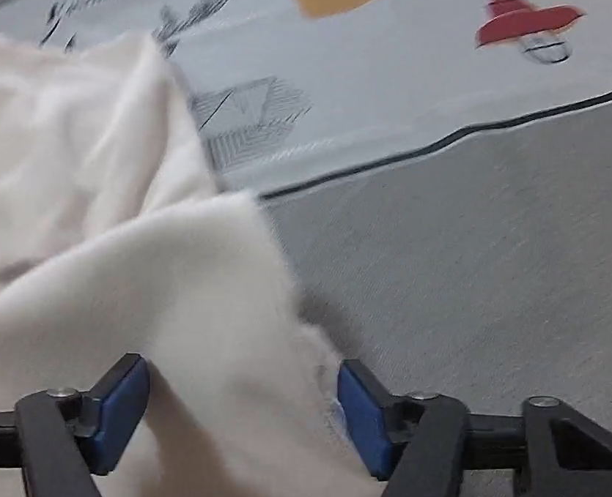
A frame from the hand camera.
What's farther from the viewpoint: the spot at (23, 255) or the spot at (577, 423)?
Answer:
The spot at (23, 255)
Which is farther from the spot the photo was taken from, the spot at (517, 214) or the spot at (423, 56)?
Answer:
The spot at (423, 56)
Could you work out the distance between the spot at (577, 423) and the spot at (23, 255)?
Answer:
~0.227 m
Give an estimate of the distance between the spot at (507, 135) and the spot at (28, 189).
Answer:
~0.227 m
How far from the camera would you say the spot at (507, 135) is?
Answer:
~0.235 m
